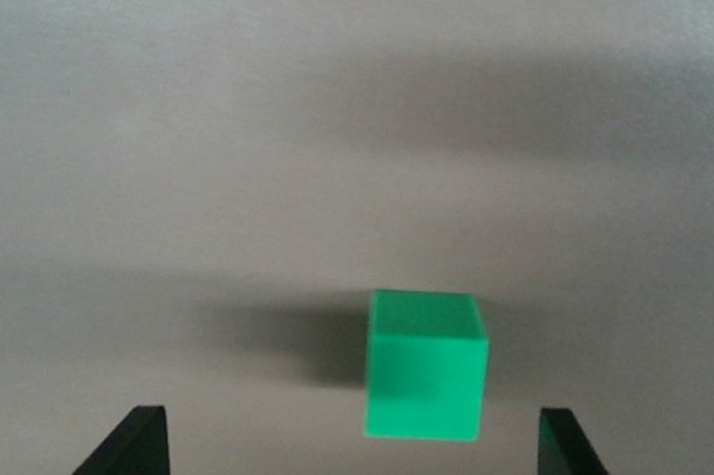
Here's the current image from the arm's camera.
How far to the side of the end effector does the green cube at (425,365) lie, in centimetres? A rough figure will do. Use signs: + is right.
2
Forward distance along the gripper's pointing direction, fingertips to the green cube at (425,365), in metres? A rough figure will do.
0.01
